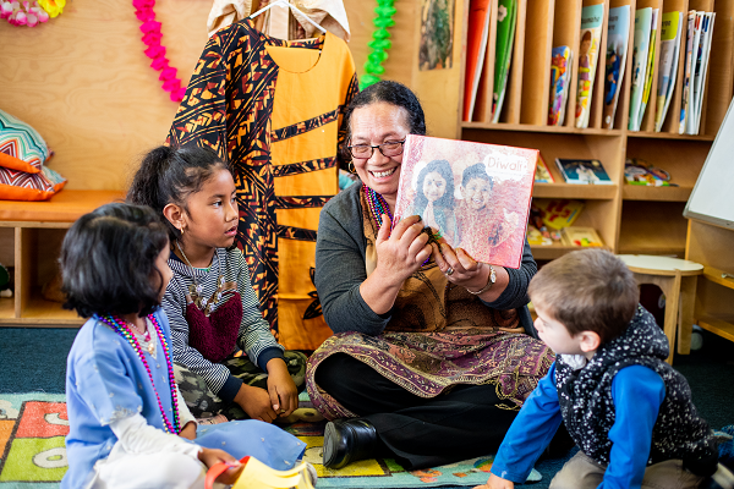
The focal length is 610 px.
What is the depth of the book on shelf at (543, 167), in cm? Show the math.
Endpoints: (540, 154), (540, 183)
Real size: about 13.1 cm
Apparent size = 183 - 154 = 29 px
Depth = focal length * real size / apparent size = 610 * 13.1 / 29 = 275.6 cm
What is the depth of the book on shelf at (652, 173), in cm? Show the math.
Endpoints: (625, 180), (676, 184)
Real size: about 24.7 cm
Apparent size = sqrt((676 - 625)^2 + (184 - 180)^2) = 51 px
Depth = focal length * real size / apparent size = 610 * 24.7 / 51 = 295.4 cm
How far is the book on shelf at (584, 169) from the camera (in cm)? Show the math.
Endpoints: (555, 159), (612, 182)
Real size: about 28.5 cm
Apparent size = sqrt((612 - 555)^2 + (182 - 159)^2) = 61 px
Depth = focal length * real size / apparent size = 610 * 28.5 / 61 = 285.0 cm
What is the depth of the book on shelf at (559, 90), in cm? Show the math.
Endpoints: (562, 45), (557, 125)
Real size: about 34.0 cm
Apparent size = sqrt((562 - 557)^2 + (125 - 45)^2) = 80 px
Depth = focal length * real size / apparent size = 610 * 34.0 / 80 = 259.2 cm
